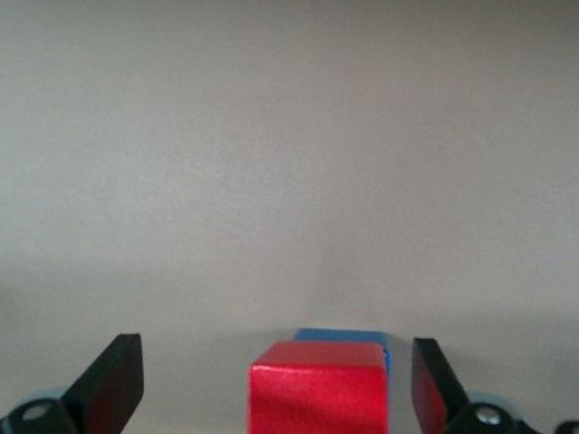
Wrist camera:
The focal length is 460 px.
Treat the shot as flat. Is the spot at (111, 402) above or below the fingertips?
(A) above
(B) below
(B) below
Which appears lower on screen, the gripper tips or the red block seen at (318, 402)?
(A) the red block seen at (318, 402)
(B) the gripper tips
(A) the red block seen at (318, 402)
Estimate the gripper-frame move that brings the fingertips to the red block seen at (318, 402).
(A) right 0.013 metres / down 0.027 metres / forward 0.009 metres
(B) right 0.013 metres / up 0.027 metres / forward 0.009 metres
(A) right 0.013 metres / down 0.027 metres / forward 0.009 metres
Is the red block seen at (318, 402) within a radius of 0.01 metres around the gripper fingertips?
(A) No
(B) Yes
(A) No
